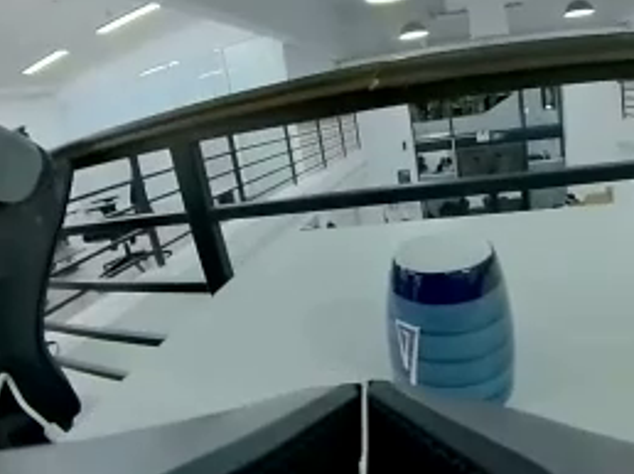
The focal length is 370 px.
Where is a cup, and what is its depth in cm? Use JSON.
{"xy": [453, 308], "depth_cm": 18.0}
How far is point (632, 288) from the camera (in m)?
0.290
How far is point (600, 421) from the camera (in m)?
0.174
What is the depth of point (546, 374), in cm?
22.1
